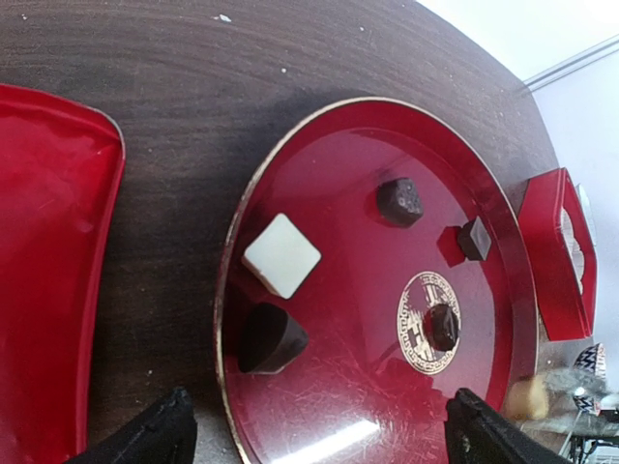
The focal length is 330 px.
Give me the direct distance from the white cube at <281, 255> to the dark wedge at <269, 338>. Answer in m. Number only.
0.036
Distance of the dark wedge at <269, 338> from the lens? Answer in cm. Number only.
11.9
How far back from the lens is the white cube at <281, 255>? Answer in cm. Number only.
13.7
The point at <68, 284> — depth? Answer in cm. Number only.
10.1
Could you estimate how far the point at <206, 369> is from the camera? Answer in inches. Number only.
5.0
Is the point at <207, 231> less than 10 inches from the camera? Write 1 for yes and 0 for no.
1
